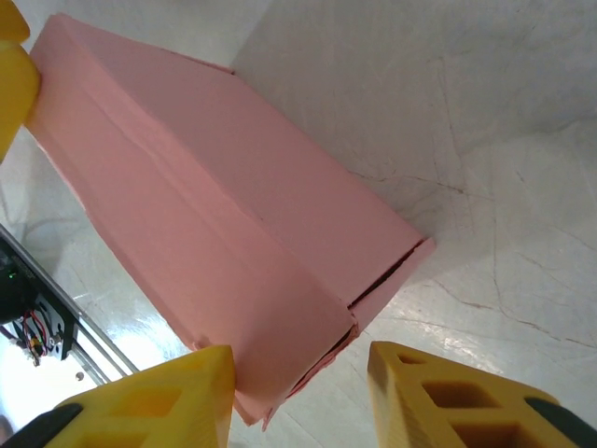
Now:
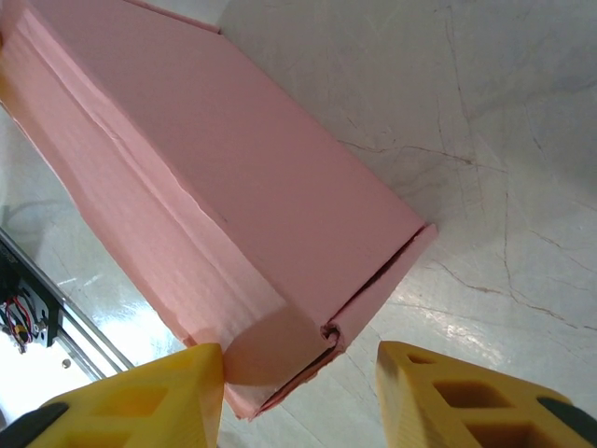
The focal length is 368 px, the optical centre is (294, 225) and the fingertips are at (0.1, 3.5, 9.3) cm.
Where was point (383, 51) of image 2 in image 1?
[384, 93]
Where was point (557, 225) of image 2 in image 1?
[539, 248]
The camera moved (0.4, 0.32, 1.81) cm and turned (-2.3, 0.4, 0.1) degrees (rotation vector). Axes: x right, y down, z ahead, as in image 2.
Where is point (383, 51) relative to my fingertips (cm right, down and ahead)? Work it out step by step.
Same point in image 1: (384, 93)
Lens distortion: small
Corrected for the turn = (384, 93) rotated by (2.3, -0.4, -0.1) degrees = (382, 76)
Parallax in y = 76 - 51 = 25 px
Pixels from centre = 76 - 225 = -149 px
Depth = (focal length * move down - pixels from centre * move ahead) / parallax = (368 * 0.32 - (-149) * 1.81) / 25 = (117.76 - (-269.69)) / 25 = 387.45 / 25 = 15.5 cm
Right of the camera = (x - centre x) * depth / focal length = (383 - 294) * 15.5 / 368 = 3.7 cm
Down from the camera = (y - centre y) * depth / focal length = (51 - 225) * 15.5 / 368 = -7.3 cm
From the fingertips = (right, down, depth) - fingertips = (3.7, -7.3, 15.5) - (0.1, 3.5, 9.3) = (3.6, -10.8, 6.2) cm
Between the fingers? no
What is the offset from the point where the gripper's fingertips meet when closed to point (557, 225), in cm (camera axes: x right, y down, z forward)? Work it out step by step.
Same point in image 1: (539, 248)
Lens distortion: small
Corrected for the turn = (539, 248) rotated by (2.3, -0.4, -0.1) degrees = (535, 233)
Parallax in x = 535 - 557 = -22 px
Pixels from centre = 535 - 294 = 241 px
Depth = (focal length * move right - pixels from centre * move ahead) / parallax = (368 * 0.4 - 241 * 1.81) / (-22) = (147.2 - 436.21) / (-22) = -289.01 / (-22) = 13.1 cm
Right of the camera = (x - centre x) * depth / focal length = (557 - 294) * 13.1 / 368 = 9.4 cm
Down from the camera = (y - centre y) * depth / focal length = (225 - 225) * 13.1 / 368 = 0.0 cm
From the fingertips = (right, down, depth) - fingertips = (9.4, 0.0, 13.1) - (0.1, 3.5, 9.3) = (9.3, -3.5, 3.8) cm
Between the fingers? no
